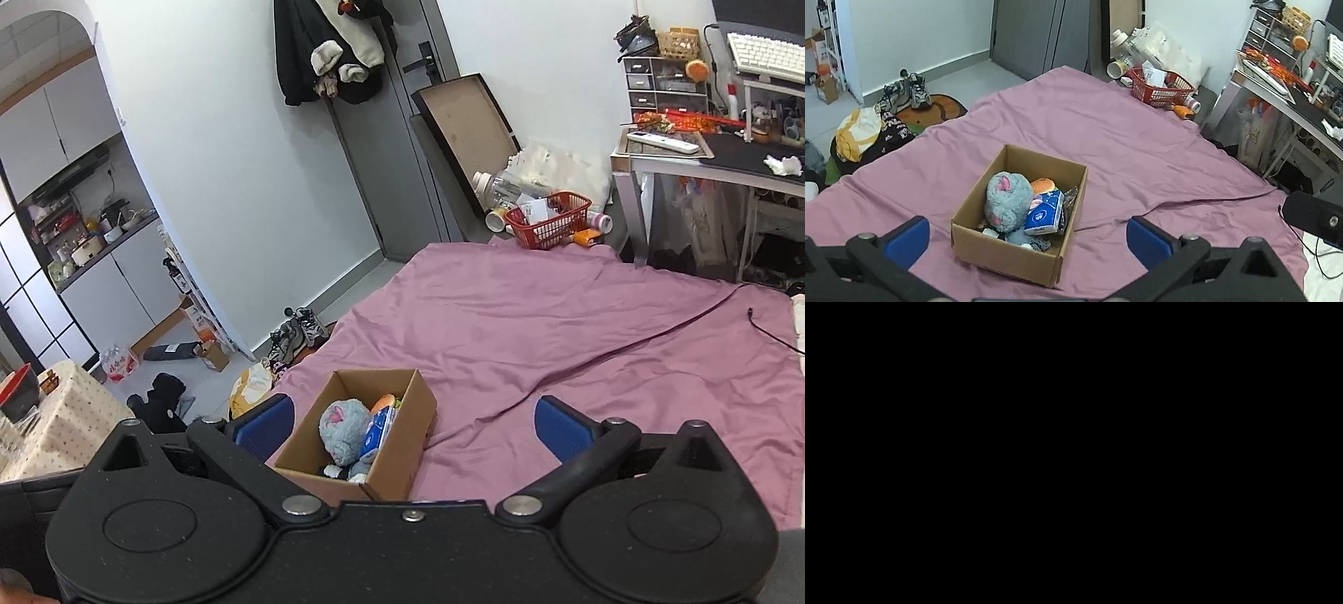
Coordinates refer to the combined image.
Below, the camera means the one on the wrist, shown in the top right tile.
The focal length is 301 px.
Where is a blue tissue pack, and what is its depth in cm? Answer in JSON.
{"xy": [1044, 214], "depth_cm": 43.3}
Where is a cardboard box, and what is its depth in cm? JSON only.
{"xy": [1007, 251], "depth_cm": 36.1}
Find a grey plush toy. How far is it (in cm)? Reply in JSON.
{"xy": [1006, 203], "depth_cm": 44.5}
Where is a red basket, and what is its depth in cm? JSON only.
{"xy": [1162, 92], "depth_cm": 84.2}
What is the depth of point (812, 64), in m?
1.62
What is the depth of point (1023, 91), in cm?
79.6
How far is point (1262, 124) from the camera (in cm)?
84.1
